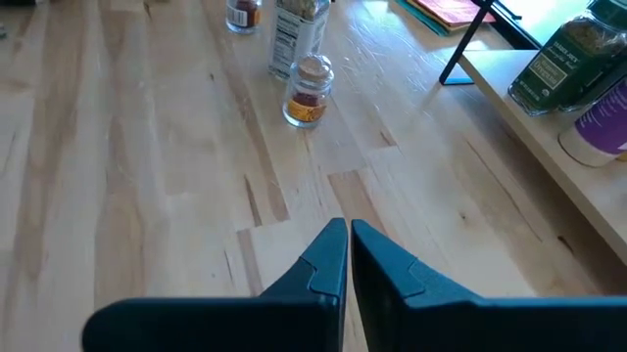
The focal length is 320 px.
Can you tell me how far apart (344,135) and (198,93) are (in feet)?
0.488

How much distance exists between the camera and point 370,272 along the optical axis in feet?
0.252

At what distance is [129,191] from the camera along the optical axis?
0.237 m

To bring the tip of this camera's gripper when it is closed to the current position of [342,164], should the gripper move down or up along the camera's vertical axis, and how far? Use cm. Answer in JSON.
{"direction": "up", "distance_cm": 3.1}

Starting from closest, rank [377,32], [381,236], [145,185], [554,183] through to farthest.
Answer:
1. [381,236]
2. [145,185]
3. [554,183]
4. [377,32]

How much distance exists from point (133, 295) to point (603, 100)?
0.400m

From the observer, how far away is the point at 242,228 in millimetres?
238

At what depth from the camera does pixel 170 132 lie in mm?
275

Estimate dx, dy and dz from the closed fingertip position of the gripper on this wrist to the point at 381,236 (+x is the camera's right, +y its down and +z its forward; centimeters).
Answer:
(0.7, -0.2, -2.0)

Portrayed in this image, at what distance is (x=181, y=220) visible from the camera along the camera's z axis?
232mm

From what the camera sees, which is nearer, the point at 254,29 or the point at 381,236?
the point at 381,236

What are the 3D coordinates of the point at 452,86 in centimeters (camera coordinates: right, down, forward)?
(17.1, -11.9, 40.9)

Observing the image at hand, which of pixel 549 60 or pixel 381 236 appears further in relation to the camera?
pixel 549 60

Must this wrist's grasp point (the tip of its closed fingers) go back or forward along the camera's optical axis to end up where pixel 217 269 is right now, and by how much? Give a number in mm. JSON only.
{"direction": "forward", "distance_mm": 108}

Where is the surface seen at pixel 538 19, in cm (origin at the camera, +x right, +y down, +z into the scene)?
(38.5, -28.1, 55.3)

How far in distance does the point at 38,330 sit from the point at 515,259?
34.3 cm

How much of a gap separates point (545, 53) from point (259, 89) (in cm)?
28.0

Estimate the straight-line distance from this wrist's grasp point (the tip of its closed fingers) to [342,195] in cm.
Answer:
16.6

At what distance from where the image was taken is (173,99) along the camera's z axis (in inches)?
11.73

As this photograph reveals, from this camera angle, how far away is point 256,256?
0.749 feet

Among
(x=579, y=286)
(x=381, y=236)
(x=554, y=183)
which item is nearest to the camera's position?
(x=381, y=236)

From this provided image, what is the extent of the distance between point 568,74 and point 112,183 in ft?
1.303

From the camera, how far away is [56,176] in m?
0.231

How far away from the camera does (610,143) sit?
27.3cm

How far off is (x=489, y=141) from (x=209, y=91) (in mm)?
309

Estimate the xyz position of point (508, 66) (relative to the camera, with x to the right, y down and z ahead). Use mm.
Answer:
(224, -133, 372)

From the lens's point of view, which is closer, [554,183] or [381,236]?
[381,236]
